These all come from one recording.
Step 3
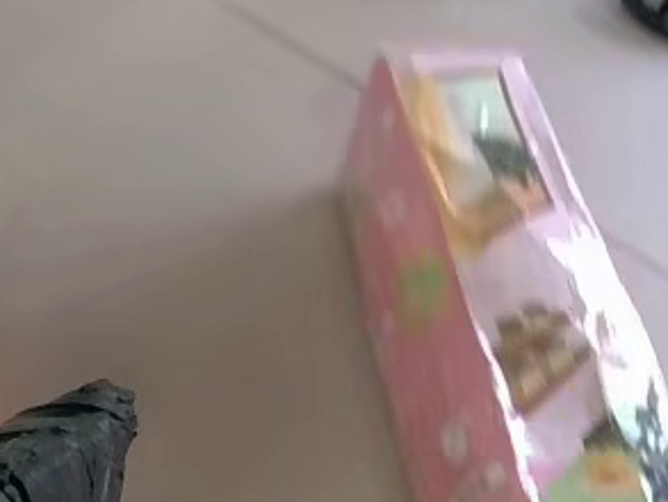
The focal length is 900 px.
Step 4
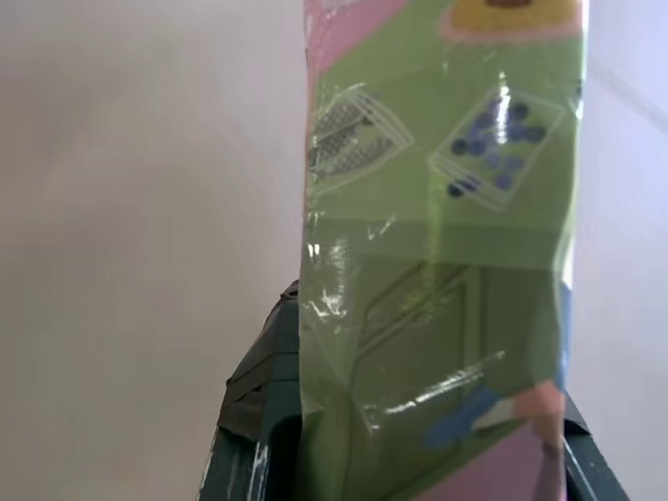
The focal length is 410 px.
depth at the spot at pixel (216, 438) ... 6.1 centimetres
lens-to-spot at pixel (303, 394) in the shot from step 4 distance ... 6.2 centimetres
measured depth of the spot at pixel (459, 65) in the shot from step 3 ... 28.8 centimetres
